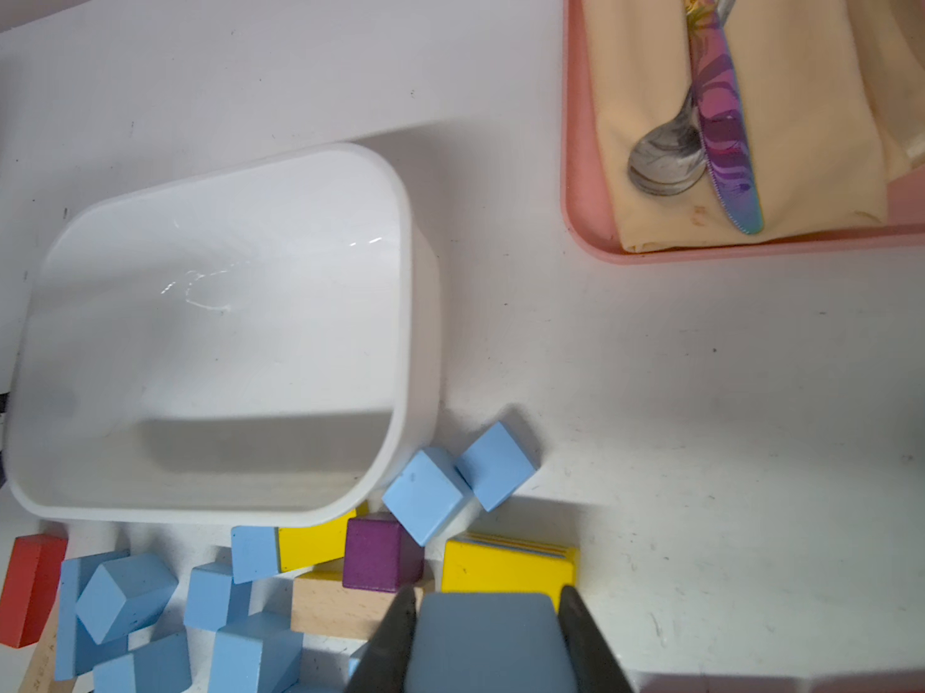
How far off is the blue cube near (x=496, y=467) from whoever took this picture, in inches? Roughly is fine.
8 in

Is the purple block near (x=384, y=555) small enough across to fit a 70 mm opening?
Yes

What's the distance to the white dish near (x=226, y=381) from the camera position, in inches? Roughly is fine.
11 in

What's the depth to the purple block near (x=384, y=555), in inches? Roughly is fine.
8 in

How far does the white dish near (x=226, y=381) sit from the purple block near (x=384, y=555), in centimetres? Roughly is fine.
16 cm

